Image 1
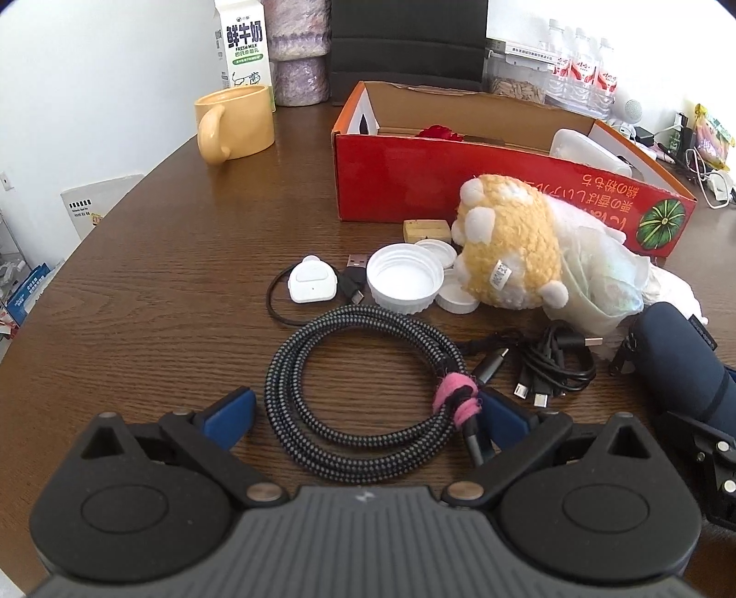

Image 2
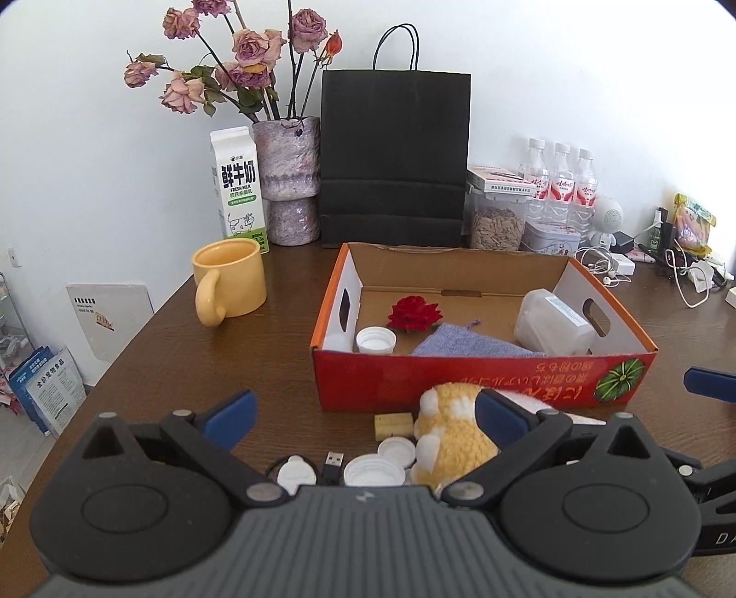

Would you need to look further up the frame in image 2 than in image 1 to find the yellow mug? No
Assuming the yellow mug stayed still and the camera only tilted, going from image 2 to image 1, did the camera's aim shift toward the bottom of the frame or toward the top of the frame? Toward the bottom of the frame
